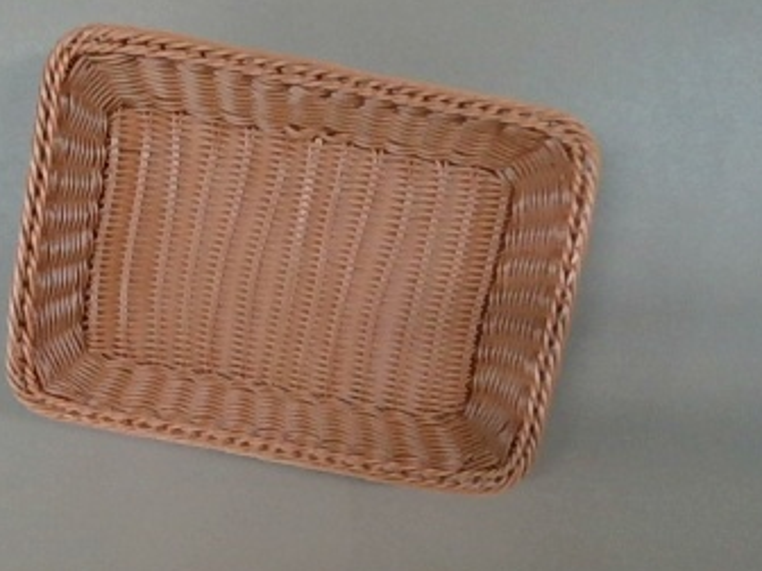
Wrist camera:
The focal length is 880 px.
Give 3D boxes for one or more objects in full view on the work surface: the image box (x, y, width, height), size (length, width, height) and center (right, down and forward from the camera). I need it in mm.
- brown wicker basket: [9, 25, 587, 467]; [341, 247, 65]; [-56, -13, 579] mm

